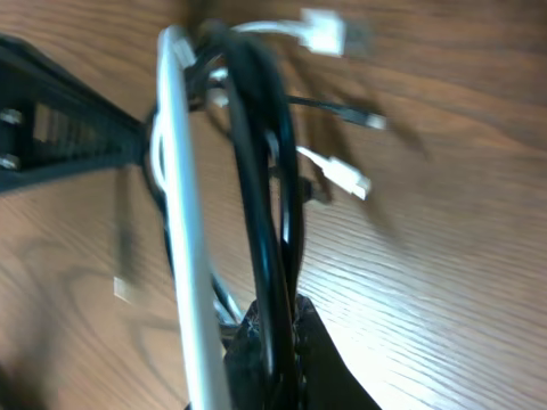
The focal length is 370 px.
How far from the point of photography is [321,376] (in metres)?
0.06

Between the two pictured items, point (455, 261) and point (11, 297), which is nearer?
point (455, 261)

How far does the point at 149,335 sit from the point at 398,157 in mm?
258

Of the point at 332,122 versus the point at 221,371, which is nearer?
the point at 221,371

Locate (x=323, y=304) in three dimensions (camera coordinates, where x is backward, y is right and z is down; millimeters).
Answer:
(-246, 33, 66)

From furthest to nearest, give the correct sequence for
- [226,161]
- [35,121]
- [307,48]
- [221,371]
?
[226,161]
[307,48]
[35,121]
[221,371]

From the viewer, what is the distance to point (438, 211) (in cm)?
21.1

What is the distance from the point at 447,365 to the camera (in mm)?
209

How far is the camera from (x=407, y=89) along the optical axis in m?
0.22

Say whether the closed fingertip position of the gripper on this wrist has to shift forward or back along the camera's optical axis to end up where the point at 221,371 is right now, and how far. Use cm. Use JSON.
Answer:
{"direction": "back", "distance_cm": 3.1}

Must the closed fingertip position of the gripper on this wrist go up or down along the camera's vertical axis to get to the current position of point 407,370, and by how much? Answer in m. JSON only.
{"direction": "down", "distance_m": 0.064}

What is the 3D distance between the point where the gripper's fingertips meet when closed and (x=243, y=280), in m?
0.19

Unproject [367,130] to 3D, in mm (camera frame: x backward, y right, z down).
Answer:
(-231, 59, -47)

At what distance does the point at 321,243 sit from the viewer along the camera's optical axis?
0.25 metres

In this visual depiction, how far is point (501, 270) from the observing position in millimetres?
196

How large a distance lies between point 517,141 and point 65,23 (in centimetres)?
43.2

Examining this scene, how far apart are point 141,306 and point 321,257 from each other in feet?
0.60

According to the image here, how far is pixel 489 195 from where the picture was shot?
0.20 m

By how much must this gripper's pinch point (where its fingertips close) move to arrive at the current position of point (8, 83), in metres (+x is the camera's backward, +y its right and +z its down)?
(-0.056, -0.109, -0.084)

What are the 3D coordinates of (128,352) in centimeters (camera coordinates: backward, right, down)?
(-34.3, -13.5, 13.7)

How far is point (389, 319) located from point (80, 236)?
31.0 cm

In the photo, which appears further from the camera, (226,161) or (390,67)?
(226,161)

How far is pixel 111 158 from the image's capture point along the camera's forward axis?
18.7 cm

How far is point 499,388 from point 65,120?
0.846 feet

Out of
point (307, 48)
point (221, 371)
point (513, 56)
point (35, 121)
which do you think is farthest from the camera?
point (307, 48)

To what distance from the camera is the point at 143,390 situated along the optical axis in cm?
33.4

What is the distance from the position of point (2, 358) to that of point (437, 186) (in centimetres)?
53.5
